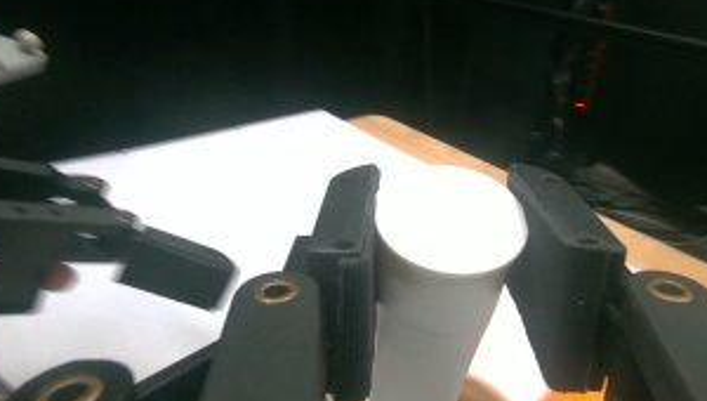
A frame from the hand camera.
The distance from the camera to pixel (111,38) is 1.0 metres.
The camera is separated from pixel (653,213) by 1.7 metres.
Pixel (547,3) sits 1.4 metres from the camera.
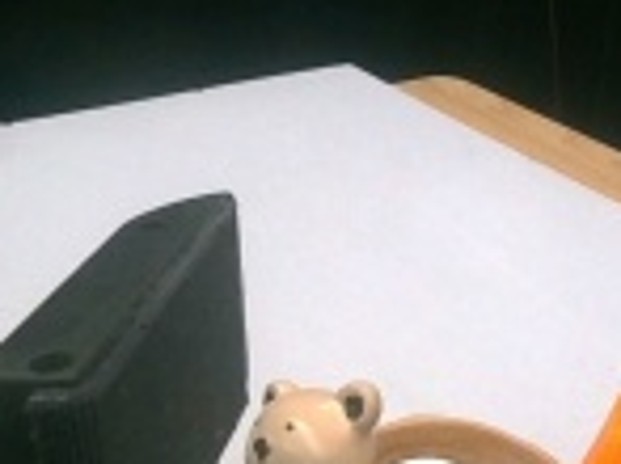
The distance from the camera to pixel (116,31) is 1.2 metres.
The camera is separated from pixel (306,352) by 0.4 metres.
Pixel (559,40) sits 1.5 metres from the camera.
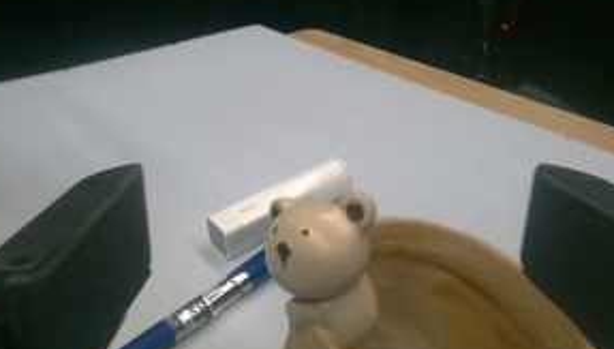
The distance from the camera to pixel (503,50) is 2.0 metres.
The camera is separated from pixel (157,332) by 0.2 metres.
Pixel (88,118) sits 0.4 metres from the camera.
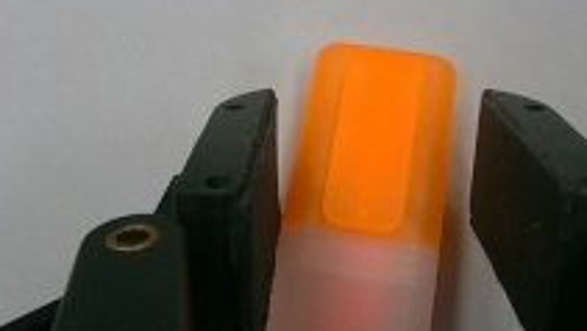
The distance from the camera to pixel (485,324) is 0.1 metres.
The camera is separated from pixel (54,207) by 0.1 metres.
